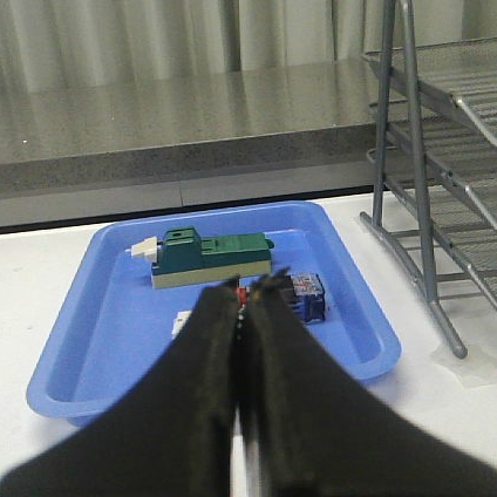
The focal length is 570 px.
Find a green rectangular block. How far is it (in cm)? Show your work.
Pixel: (213, 253)
Opposite edges: (156, 260), (272, 245)
Size in pixels = sqrt((272 - 156)^2 + (260 - 245)^2) = 117 px
True size: about 11.5 cm
Depth = focal length * true size / size in pixels = 570 * 11.5 / 117 = 56.0 cm
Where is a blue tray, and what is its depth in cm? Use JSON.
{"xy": [114, 333], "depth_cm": 50.7}
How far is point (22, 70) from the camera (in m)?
1.279
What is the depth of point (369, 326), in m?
0.432
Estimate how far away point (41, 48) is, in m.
1.283
